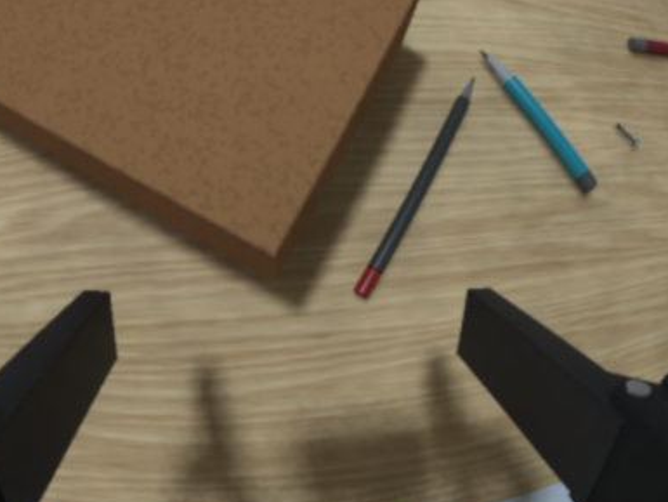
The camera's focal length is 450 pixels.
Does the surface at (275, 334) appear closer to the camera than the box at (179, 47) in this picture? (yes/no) no
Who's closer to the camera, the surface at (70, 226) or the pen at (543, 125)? the surface at (70, 226)
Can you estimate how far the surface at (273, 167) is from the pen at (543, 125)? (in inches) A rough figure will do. 6 in
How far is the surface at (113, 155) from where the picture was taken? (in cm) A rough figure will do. 13 cm
